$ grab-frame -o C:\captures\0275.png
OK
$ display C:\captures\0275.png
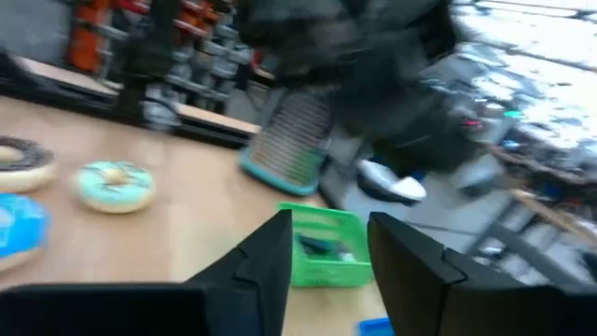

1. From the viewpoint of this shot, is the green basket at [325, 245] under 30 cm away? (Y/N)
N
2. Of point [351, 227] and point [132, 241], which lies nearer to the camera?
point [132, 241]
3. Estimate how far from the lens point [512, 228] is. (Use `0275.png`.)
229 cm
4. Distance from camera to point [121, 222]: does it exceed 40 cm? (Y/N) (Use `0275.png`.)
N
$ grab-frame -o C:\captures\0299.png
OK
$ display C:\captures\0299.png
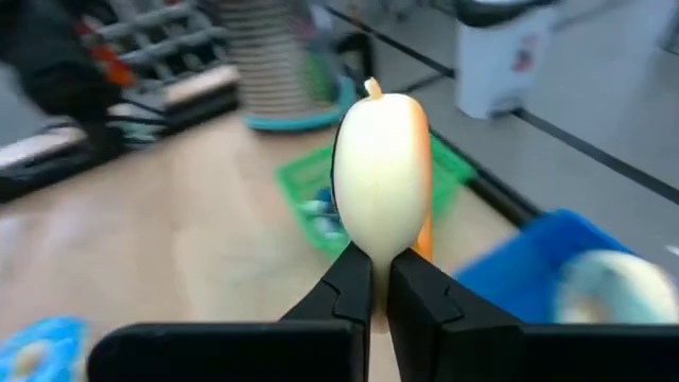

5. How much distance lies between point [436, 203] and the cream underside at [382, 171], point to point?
23 cm
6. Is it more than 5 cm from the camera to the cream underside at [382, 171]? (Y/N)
Y
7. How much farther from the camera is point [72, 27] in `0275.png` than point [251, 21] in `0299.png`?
163 cm
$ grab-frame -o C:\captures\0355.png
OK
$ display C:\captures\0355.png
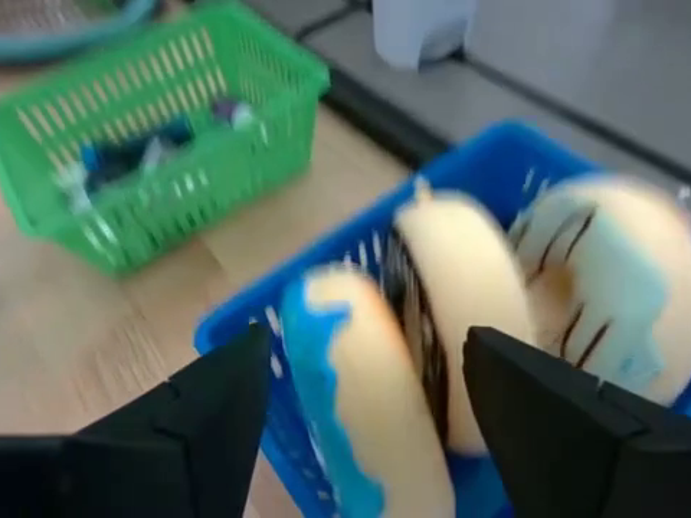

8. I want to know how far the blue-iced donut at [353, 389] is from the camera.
11 cm
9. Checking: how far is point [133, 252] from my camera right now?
22 cm
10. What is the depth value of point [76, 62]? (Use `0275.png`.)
211 cm
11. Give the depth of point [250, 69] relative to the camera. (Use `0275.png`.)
207 cm
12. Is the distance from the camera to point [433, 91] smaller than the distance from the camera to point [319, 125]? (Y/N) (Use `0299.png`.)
N
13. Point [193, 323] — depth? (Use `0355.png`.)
21 cm
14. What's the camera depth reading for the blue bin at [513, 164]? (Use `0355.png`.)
19 cm
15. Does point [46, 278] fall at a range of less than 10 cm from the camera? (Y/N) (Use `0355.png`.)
N
